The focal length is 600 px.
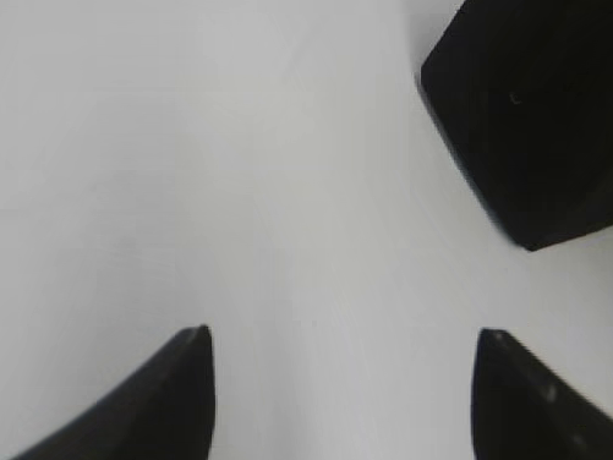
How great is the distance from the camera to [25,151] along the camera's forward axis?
15.36 inches

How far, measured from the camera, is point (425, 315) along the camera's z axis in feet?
1.193

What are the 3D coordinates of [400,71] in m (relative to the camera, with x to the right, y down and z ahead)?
(0.070, -0.117, 0.438)

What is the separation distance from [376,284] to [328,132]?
112mm

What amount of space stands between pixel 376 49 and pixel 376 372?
238 millimetres

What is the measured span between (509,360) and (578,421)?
1.9cm

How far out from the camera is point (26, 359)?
0.338 metres

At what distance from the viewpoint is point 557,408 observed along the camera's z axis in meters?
0.087

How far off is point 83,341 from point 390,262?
0.183 m

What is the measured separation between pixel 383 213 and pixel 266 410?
141 mm

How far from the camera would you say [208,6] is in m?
0.449

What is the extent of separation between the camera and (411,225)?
1.264 feet

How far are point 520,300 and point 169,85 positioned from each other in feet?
0.897

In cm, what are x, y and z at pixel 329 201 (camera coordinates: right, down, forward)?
(1.5, -1.9, 38.8)

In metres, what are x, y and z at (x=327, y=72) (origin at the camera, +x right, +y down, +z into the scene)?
(0.015, -0.114, 0.432)

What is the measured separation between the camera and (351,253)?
1.228ft

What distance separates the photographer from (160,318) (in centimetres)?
35.0

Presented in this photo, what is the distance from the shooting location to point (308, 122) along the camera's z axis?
41.3 centimetres
